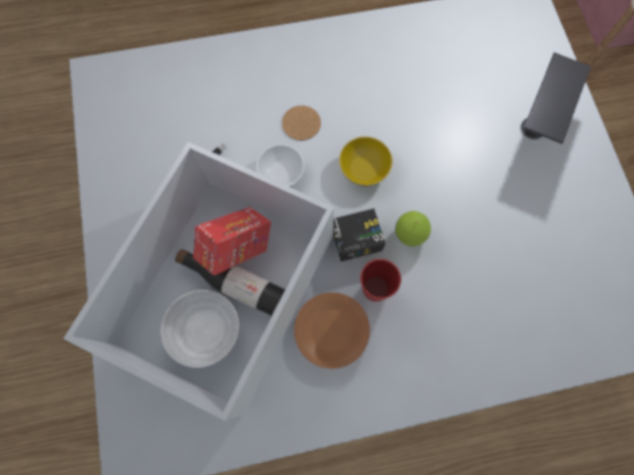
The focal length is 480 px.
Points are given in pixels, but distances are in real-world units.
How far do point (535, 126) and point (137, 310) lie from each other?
88.2cm

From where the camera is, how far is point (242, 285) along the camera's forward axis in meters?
0.93

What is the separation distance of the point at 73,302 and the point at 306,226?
3.521 feet

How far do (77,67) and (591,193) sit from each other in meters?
1.22

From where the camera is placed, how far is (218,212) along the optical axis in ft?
3.41

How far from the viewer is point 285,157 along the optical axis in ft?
3.52

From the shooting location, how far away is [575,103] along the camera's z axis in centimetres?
96.3

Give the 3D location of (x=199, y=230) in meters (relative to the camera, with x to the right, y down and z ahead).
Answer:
(-0.214, -0.013, 0.886)

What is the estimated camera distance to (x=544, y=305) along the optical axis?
969 mm

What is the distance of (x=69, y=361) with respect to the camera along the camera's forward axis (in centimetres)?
160.8

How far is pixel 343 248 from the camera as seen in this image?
0.95 meters

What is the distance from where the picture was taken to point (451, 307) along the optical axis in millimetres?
971

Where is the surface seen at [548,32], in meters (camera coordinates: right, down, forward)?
(0.576, -0.509, 1.175)

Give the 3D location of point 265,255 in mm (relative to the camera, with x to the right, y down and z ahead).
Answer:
(-108, 38, 1010)

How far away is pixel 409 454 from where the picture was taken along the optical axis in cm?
149.8

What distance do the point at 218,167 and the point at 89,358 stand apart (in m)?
1.04

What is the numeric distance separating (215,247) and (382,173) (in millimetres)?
405

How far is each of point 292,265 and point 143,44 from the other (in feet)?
4.74
